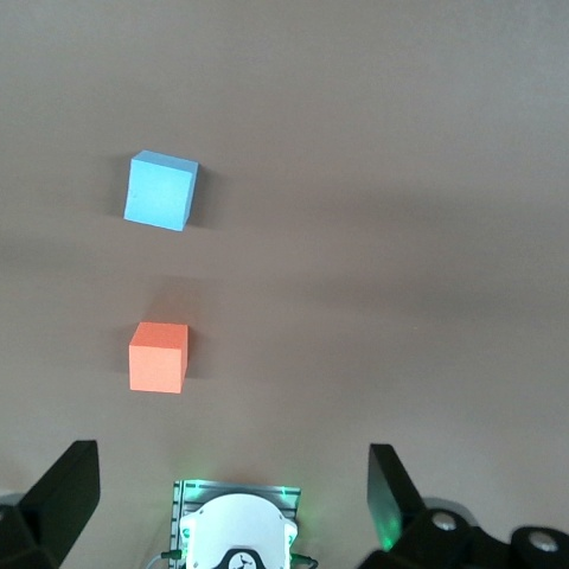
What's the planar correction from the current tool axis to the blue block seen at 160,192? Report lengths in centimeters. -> Left by 9.3 centimeters; up by 11.8 centimeters.
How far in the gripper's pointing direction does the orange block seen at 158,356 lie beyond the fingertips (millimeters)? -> ~370 millimeters.
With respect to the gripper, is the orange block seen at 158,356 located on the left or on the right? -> Left.
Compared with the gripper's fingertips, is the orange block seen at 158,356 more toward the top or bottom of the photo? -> Top.
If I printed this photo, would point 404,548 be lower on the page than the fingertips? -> Yes.
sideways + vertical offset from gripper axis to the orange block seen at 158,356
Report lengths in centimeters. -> Left by 11.5 centimeters; down by 6.5 centimeters.
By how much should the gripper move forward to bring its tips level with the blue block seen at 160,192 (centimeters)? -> ~30.6 centimeters.
